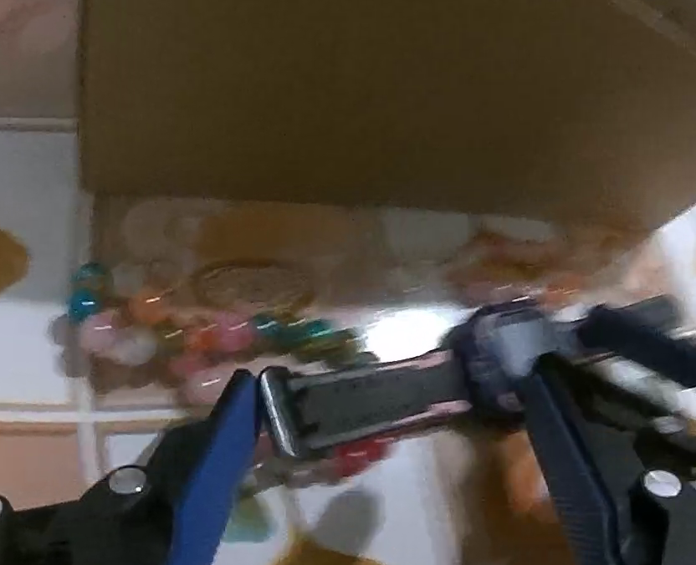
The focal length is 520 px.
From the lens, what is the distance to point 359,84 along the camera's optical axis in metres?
0.120

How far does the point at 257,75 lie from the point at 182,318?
71mm

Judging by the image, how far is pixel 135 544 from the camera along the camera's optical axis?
6.6 cm

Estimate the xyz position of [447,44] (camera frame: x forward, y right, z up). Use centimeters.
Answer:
(11.0, 2.3, 5.6)

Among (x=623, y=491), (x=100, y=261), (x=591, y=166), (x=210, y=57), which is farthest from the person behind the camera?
(x=591, y=166)

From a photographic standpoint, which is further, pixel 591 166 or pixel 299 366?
pixel 591 166

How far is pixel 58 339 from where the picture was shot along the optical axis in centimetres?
12.4

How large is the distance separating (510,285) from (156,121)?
144mm

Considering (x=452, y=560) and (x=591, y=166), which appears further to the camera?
(x=591, y=166)

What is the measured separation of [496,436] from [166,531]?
12.4 cm

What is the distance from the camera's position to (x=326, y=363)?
154mm

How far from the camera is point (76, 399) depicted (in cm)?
12.0

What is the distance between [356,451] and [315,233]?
7.3cm

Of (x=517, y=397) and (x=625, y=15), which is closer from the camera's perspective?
(x=625, y=15)

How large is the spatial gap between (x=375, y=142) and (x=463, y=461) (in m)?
0.104

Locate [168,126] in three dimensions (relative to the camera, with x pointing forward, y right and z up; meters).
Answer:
(0.121, -0.046, 0.039)

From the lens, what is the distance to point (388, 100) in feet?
0.419

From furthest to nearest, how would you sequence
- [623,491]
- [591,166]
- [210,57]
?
1. [591,166]
2. [210,57]
3. [623,491]

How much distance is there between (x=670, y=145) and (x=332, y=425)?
0.548 feet

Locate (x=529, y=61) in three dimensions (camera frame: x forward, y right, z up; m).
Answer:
(0.119, 0.047, 0.057)

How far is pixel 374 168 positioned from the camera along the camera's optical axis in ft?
0.526

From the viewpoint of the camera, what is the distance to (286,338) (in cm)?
14.7

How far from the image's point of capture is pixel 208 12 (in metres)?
0.089
